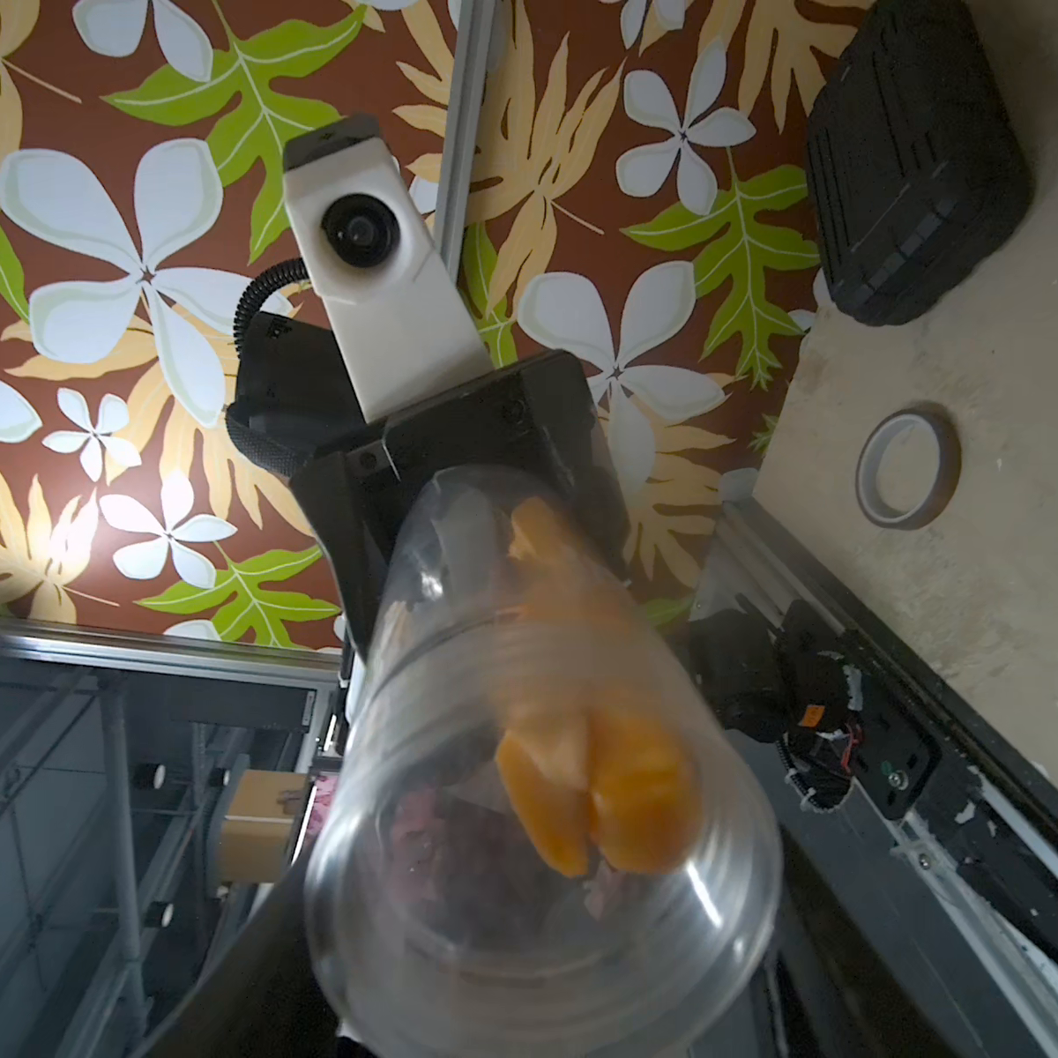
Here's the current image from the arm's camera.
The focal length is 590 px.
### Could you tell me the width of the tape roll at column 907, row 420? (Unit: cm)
8.5 cm

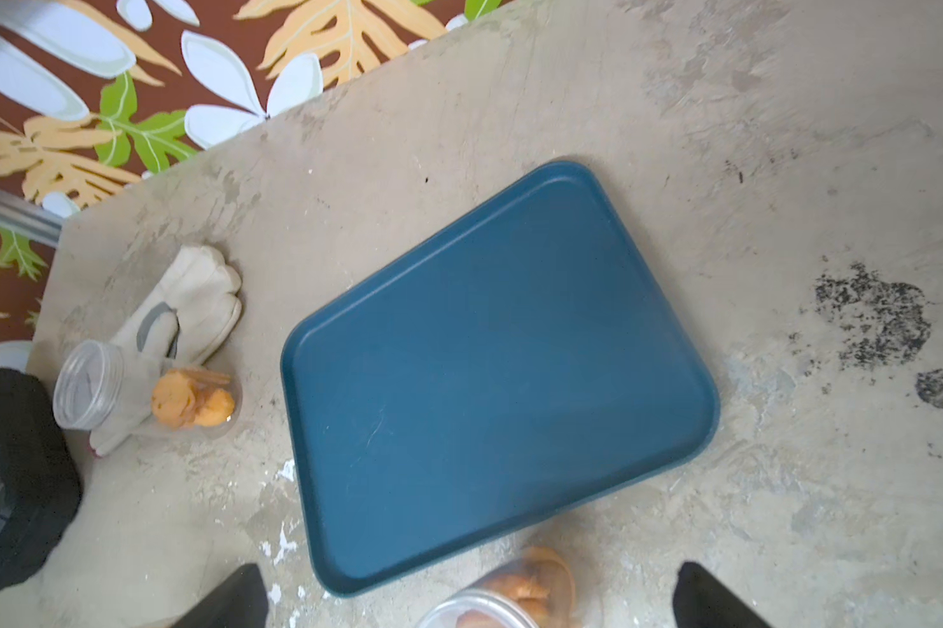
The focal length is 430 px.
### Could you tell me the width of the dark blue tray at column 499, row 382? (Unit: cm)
22.0 cm

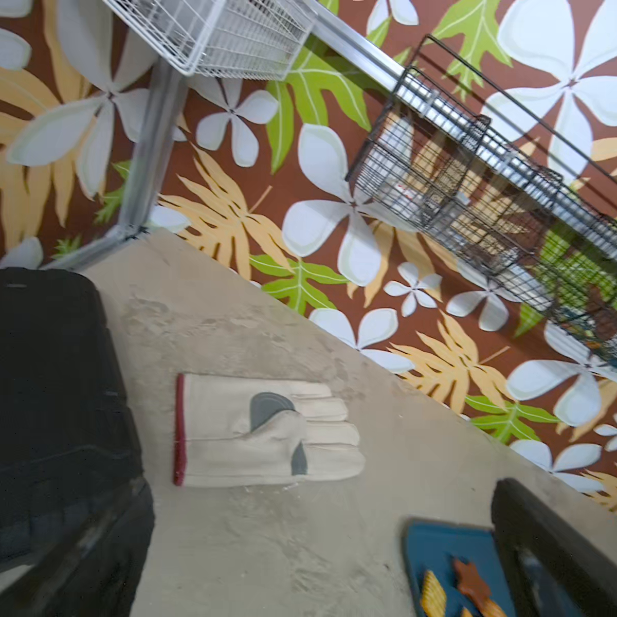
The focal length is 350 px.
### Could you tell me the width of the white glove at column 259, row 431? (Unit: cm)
13.2 cm

